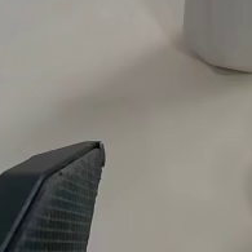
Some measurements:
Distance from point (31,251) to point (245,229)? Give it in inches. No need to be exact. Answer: around 7 in
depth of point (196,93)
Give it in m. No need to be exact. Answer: around 0.31 m
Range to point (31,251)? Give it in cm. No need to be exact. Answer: around 7 cm
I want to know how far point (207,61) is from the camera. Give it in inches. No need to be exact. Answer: around 13 in
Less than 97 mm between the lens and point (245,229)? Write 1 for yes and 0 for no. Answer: 0
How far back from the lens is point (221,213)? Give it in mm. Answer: around 235 mm
